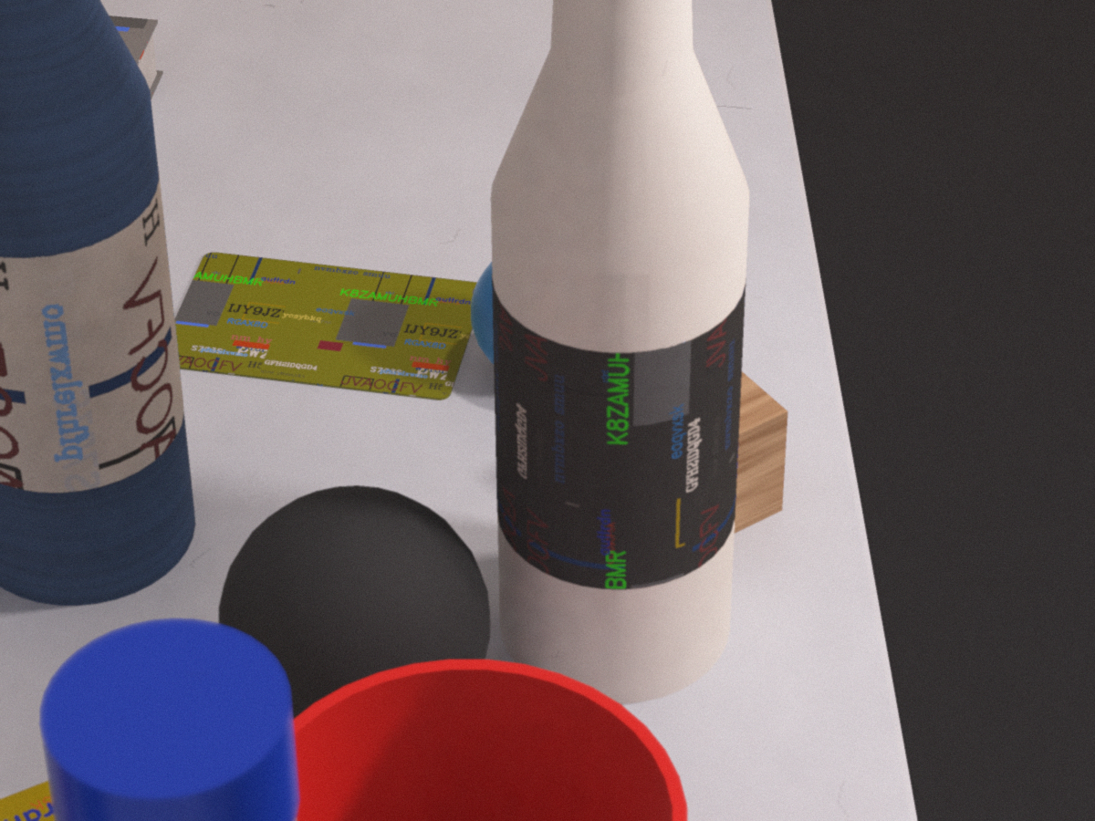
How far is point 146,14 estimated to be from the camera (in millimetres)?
1035

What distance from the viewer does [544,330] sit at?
0.721 m

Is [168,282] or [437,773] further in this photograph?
[168,282]

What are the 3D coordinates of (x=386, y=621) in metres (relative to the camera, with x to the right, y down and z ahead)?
(-0.038, 0.050, 0.736)

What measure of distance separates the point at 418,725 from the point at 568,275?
111 mm

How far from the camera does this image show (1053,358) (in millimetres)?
2066

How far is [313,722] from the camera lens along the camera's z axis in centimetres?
64.6

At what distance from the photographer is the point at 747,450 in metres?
0.824

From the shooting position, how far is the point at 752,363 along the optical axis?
0.896m

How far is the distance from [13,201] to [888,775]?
0.835ft

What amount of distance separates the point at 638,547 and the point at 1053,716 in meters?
1.103

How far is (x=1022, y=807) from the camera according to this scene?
5.786 ft

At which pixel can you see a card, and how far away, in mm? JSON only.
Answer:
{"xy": [325, 326], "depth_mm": 908}

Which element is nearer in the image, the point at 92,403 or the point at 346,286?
the point at 92,403

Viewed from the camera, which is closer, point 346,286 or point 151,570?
point 151,570

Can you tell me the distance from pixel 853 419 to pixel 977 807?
340mm

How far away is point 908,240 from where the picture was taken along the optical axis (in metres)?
2.165

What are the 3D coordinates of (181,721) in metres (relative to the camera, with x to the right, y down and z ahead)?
(-0.044, 0.037, 0.373)
